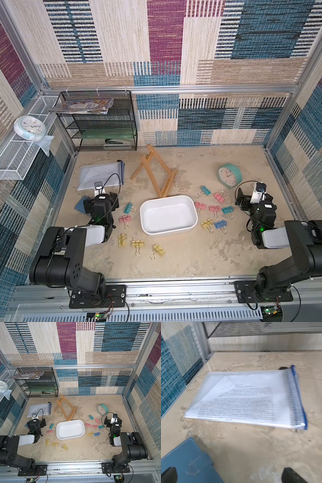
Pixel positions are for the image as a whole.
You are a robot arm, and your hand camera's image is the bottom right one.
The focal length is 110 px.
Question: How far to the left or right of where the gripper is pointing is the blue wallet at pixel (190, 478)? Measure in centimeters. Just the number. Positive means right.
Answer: -5.4

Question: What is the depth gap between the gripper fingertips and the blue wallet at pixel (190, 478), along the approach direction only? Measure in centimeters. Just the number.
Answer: 3.2

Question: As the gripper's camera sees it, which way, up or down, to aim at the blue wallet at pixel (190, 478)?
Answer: down

